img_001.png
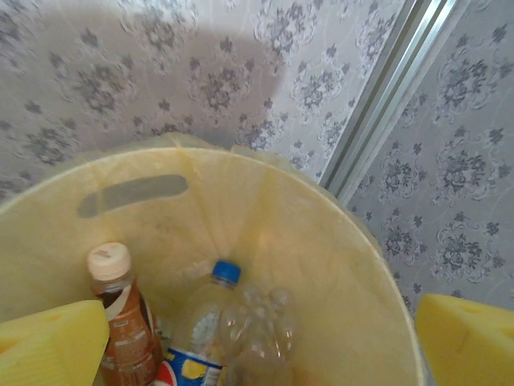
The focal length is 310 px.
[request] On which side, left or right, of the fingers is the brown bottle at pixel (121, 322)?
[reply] left
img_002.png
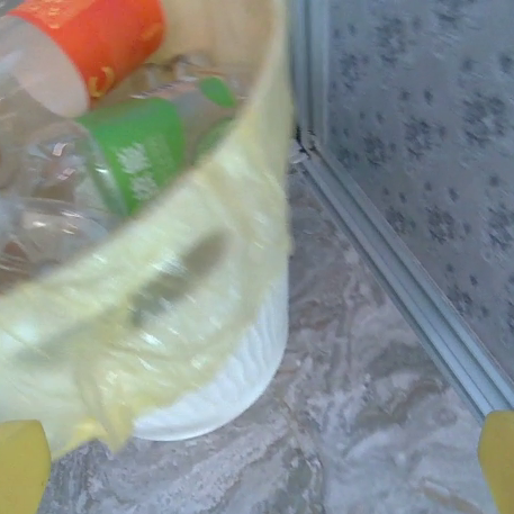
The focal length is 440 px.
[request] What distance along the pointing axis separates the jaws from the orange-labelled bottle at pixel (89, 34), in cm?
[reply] roughly 19.3 centimeters
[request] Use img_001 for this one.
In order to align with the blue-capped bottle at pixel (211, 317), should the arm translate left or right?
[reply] left
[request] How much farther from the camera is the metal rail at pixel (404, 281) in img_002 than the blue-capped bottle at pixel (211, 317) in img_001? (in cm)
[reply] 11.7 centimeters
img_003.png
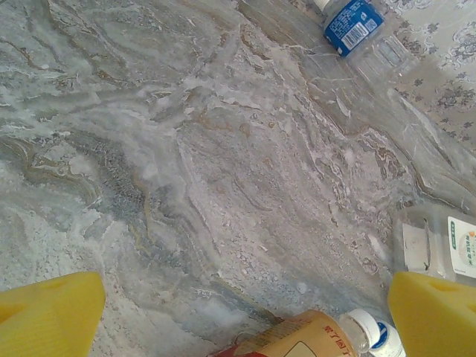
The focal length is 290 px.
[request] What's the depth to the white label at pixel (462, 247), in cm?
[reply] roughly 31.3 centimeters
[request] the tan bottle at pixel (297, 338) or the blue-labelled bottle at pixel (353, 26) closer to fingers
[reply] the tan bottle
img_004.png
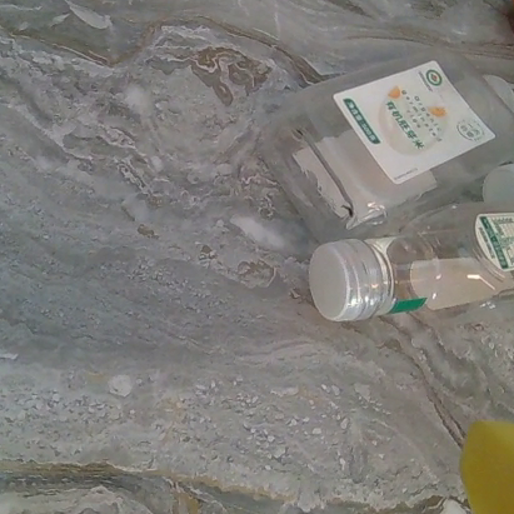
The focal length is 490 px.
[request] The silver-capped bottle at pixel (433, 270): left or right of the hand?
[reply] right
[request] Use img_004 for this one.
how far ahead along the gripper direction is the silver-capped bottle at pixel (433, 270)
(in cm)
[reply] roughly 14.9 centimeters
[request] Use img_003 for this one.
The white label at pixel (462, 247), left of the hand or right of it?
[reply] right
